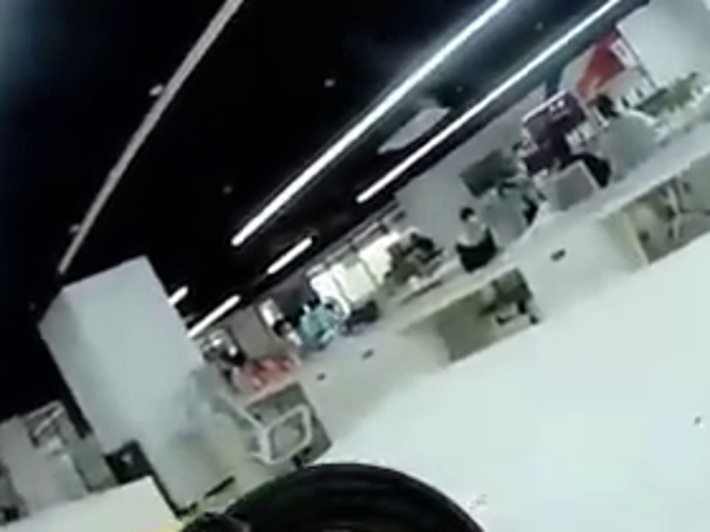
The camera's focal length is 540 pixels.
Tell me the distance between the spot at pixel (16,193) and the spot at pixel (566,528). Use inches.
147.5
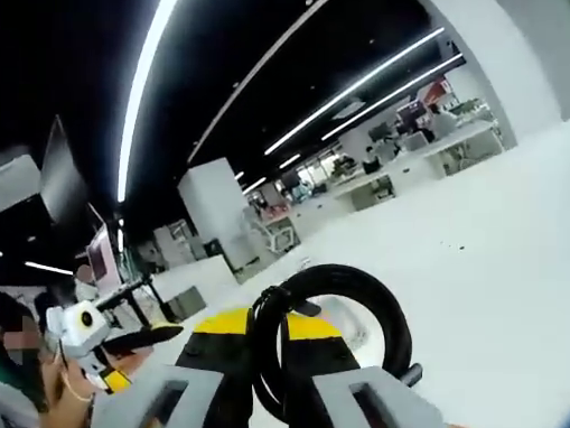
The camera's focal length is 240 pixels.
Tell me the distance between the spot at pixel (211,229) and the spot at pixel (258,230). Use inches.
56.6
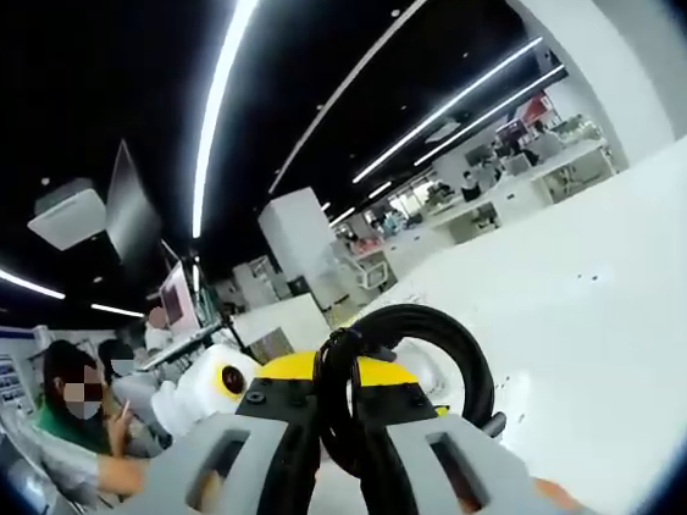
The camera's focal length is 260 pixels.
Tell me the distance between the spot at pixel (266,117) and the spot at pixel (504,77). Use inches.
164.7
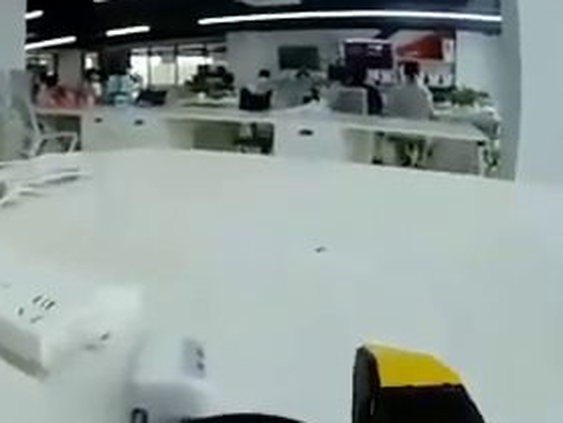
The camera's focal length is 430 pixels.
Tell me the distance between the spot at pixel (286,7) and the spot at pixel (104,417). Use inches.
221.1
